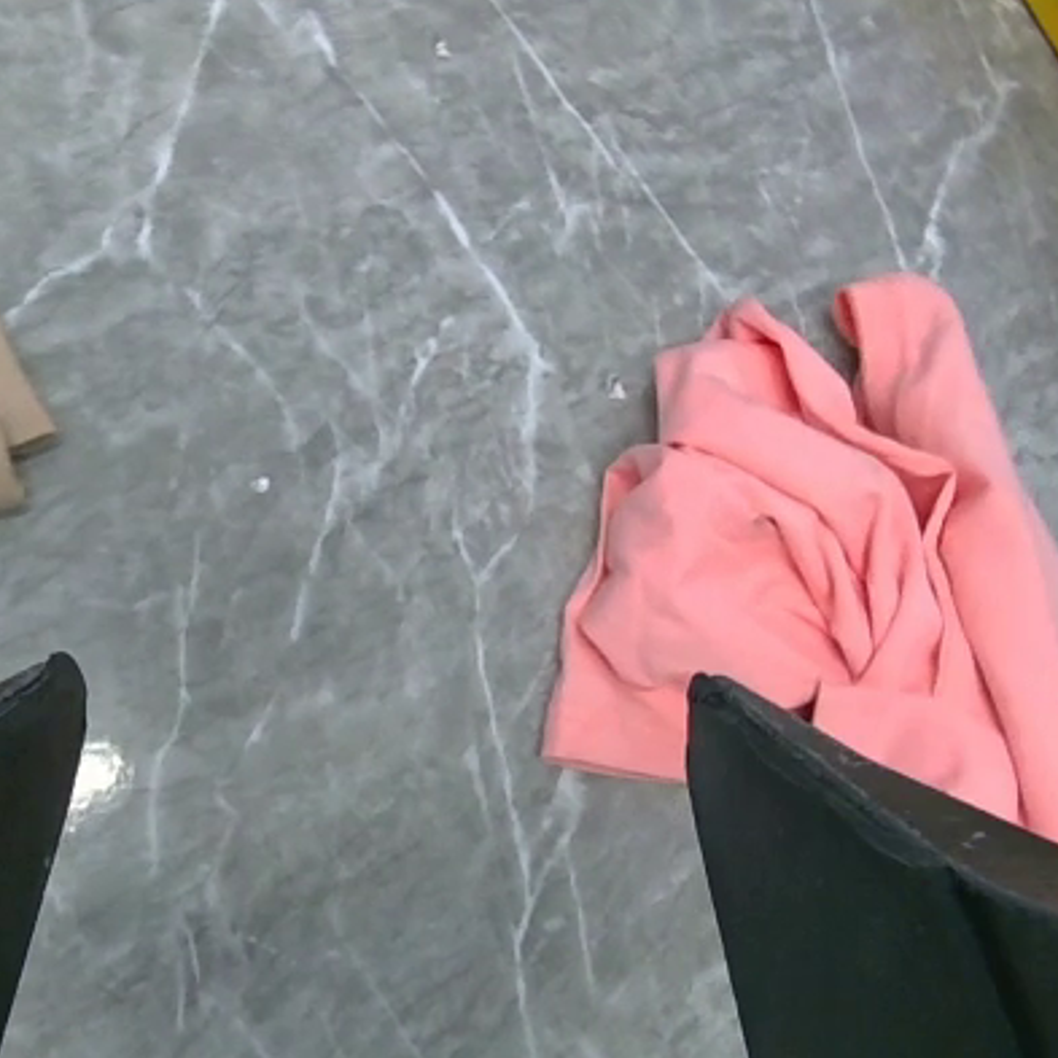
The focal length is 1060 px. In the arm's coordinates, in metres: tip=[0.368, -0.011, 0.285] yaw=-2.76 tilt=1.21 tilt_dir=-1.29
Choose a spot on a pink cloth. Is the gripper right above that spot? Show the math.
Pink cloth: at (822, 547)
Spot straight below the gripper: (225, 828)
Error right in the picture ~ 0.229 m
Error up in the picture ~ 0.115 m
Picture right, in the arm's axes = (cos(yaw), sin(yaw)) = (cos(-2.76), sin(-2.76)) = (-0.928, -0.372)
Picture up, in the arm's axes = (-sin(yaw), cos(yaw)) = (0.372, -0.928)
Move = error right * picture right + error up * picture up = 0.229 * (-0.928, -0.372) + 0.115 * (0.372, -0.928) = (-0.170, -0.192) m
New position = tip + move = (0.368, -0.011) + (-0.170, -0.192) = (0.198, -0.203) m
Distance to move = sqrt((-0.170)**2 + (-0.192)**2) = 0.256 m
Lined up (within 0.02 m)? 0.256 >= 0.02, so no
